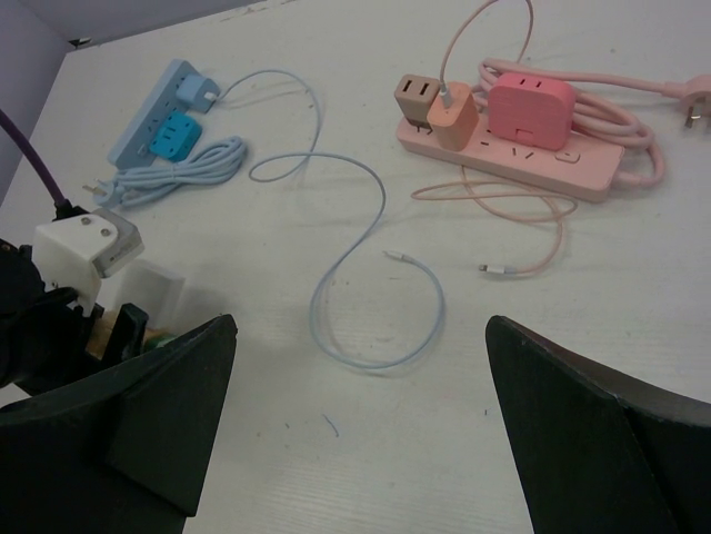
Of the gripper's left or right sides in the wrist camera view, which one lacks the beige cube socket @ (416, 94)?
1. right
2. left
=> 2. left
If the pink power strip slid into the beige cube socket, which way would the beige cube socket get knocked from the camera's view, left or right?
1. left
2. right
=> 1. left
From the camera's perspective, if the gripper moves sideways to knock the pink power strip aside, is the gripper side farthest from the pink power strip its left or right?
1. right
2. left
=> 2. left
